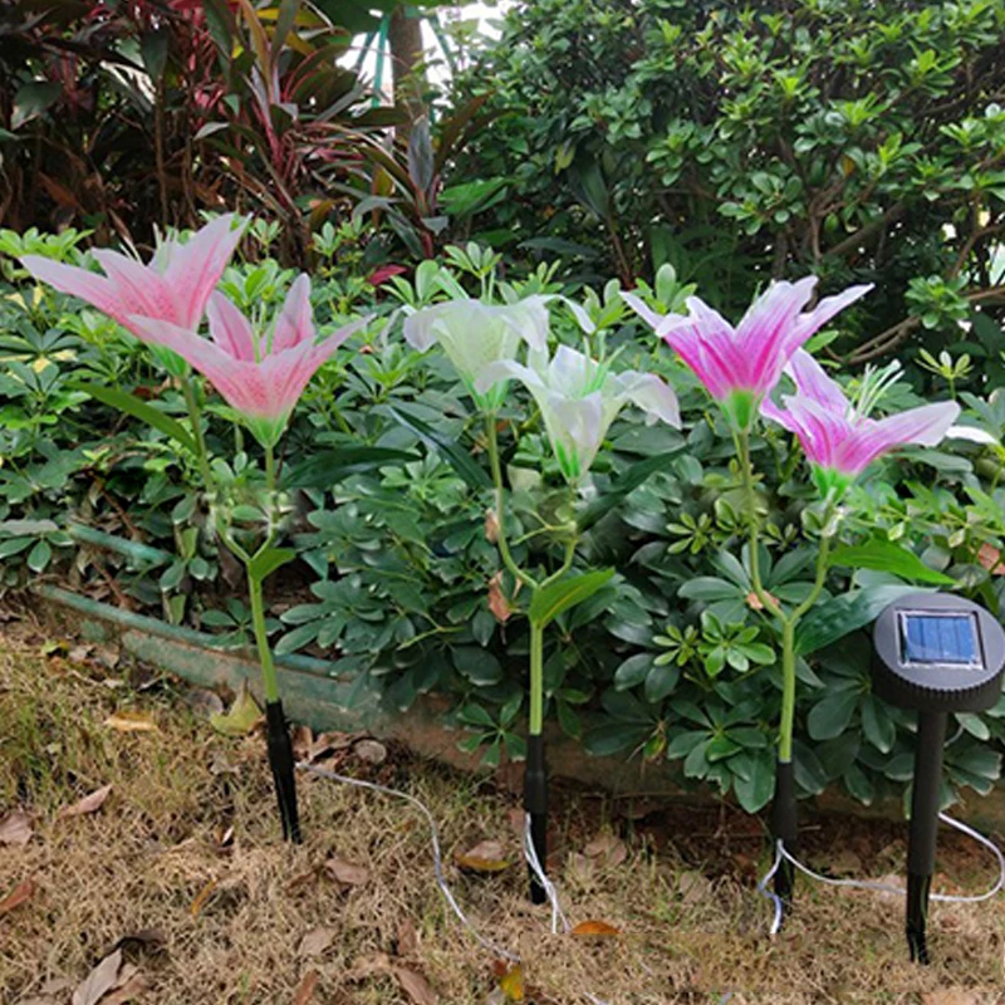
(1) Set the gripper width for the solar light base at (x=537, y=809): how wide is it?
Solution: 0.017m
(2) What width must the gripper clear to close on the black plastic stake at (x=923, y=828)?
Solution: 0.019m
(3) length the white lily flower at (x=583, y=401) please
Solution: 0.148m
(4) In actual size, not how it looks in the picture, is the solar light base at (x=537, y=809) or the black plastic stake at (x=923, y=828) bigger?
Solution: the black plastic stake
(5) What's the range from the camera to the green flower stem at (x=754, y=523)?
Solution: 1.048m
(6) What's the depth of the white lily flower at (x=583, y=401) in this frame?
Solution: 0.966m
